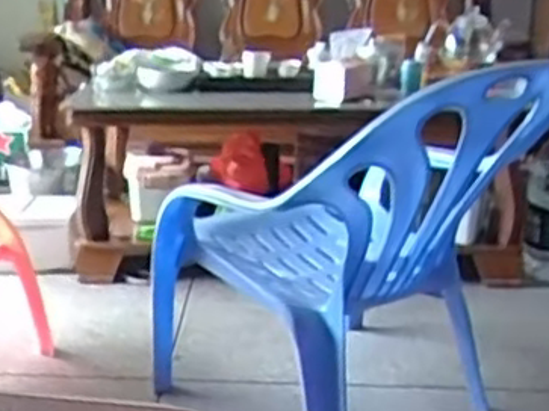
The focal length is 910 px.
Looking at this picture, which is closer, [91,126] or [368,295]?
[368,295]

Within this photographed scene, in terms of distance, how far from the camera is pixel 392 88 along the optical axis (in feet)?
8.730

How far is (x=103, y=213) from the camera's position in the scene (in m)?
2.537

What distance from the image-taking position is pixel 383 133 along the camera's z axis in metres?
1.391

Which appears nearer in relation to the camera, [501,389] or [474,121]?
[474,121]

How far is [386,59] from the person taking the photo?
2.691m

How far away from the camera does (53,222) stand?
95.85 inches

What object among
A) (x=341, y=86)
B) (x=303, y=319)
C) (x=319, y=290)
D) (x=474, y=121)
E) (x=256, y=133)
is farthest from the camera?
(x=256, y=133)

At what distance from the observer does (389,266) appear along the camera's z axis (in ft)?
5.567

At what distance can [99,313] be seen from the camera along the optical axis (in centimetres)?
247.1

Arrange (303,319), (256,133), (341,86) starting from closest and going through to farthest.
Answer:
1. (303,319)
2. (341,86)
3. (256,133)

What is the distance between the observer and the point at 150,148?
2.558 metres

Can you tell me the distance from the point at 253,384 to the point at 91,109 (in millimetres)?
893

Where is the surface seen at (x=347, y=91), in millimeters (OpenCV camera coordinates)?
(187, -296, 2397)

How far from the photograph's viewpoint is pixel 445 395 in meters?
1.922

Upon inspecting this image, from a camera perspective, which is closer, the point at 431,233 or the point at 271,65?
the point at 431,233

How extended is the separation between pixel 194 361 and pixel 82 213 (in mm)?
575

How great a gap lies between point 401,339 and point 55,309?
943 mm

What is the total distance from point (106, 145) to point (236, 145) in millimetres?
389

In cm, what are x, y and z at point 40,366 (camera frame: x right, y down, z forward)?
(-52.1, 35.8, 199.0)

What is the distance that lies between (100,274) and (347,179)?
1.180m

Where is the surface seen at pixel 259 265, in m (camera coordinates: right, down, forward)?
(-0.030, 0.116, 1.769)

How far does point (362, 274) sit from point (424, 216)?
0.156m
